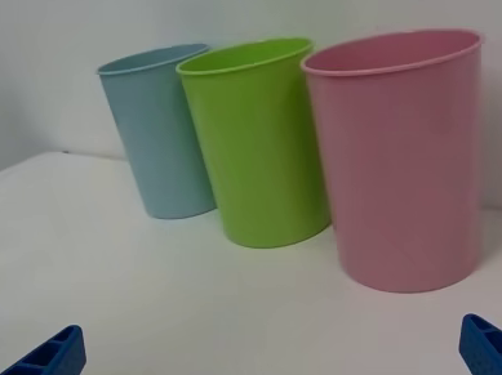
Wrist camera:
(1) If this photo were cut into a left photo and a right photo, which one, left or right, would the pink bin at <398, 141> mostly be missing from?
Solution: left
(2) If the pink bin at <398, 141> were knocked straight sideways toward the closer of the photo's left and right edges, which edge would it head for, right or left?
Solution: right
